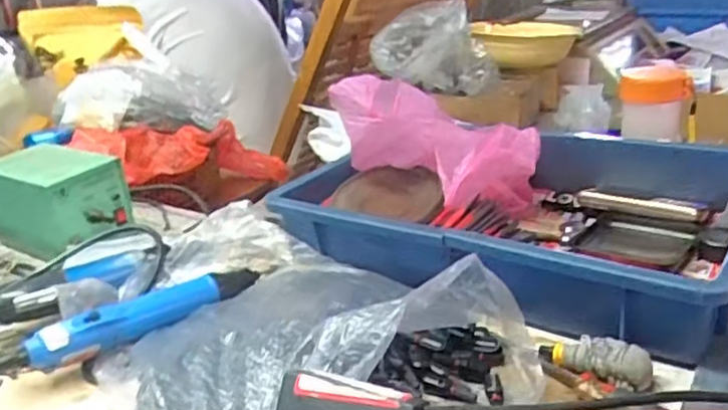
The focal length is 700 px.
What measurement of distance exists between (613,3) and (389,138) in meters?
1.064

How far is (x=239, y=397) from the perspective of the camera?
1.520 feet

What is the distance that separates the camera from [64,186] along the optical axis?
0.743 metres

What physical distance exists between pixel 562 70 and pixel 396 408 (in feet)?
3.026

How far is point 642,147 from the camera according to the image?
71.4cm

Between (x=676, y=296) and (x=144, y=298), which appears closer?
(x=676, y=296)

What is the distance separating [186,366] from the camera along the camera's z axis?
1.659 feet

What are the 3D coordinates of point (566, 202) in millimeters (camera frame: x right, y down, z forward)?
(221, -3, 753)

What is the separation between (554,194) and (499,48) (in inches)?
13.73

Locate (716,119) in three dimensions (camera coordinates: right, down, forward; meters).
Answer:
(0.415, -0.101, 0.813)

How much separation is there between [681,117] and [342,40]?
0.735 metres

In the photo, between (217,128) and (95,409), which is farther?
(217,128)

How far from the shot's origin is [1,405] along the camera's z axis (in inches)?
21.88

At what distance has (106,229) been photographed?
77.7 cm

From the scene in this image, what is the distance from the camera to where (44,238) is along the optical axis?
0.804 metres

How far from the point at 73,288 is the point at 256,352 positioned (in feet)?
0.739

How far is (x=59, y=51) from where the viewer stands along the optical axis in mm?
1254

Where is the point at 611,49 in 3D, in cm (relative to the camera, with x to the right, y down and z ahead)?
(43.5, -27.3, 122.0)

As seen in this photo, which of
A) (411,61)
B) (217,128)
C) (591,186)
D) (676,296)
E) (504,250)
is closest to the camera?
(676,296)

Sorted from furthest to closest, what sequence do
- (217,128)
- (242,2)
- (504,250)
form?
(242,2) > (217,128) > (504,250)

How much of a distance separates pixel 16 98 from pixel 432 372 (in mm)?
962

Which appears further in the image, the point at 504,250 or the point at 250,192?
the point at 250,192

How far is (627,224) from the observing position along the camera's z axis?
68.7 centimetres
